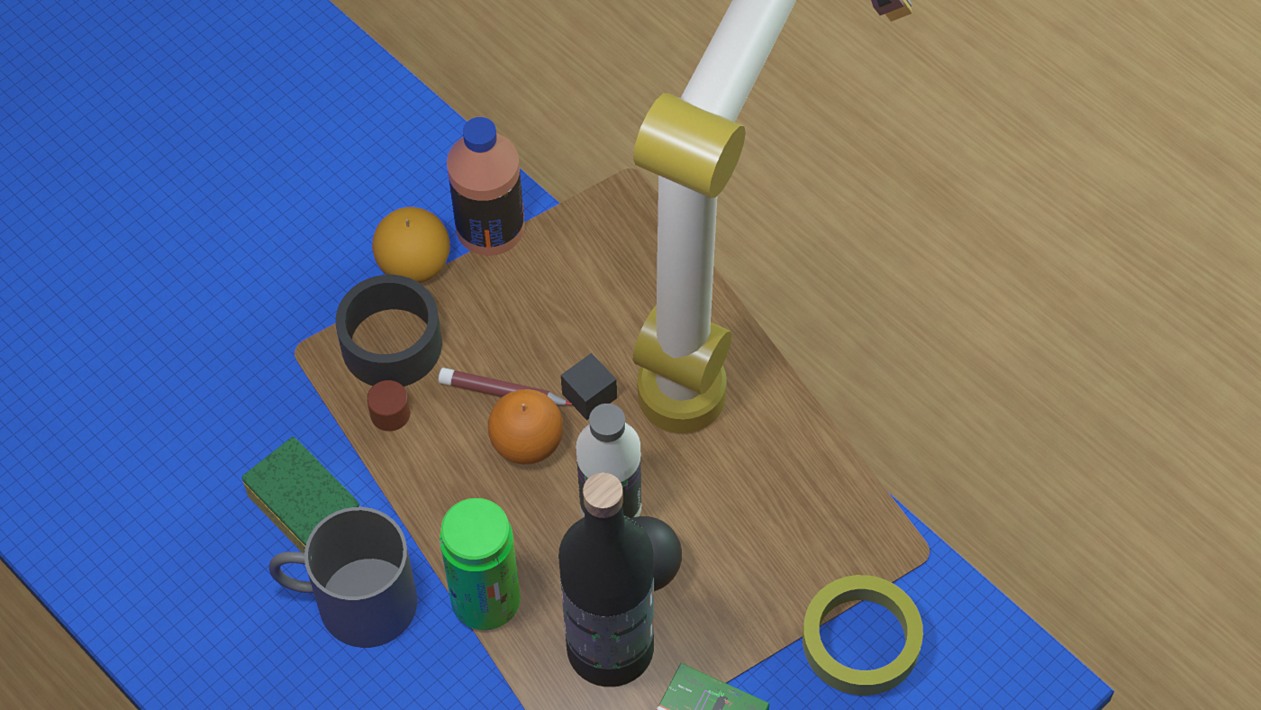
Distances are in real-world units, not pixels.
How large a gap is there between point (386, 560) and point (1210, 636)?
136.4 cm

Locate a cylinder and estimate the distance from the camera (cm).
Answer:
(388, 405), 220.8 cm

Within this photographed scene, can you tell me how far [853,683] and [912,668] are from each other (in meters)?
0.06

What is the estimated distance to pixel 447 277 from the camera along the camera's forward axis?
231.2 centimetres

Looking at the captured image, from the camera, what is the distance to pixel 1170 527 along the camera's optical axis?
3.20 metres

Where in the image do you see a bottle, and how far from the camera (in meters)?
(607,588), 1.937 meters

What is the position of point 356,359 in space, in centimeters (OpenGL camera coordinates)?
(-24.9, -0.4, -222.1)

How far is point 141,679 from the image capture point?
2116 mm

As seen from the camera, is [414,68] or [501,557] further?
[414,68]

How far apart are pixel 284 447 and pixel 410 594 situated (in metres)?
0.19

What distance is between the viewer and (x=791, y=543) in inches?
85.43

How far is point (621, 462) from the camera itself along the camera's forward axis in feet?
6.80

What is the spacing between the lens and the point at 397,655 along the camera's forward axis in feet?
6.97

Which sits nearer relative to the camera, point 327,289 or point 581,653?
point 581,653

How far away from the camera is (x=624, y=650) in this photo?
204.2 centimetres

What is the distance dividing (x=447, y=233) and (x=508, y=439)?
0.23 metres

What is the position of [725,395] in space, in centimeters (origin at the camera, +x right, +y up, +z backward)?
(8.6, -3.6, -222.8)

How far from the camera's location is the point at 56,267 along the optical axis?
2325 millimetres
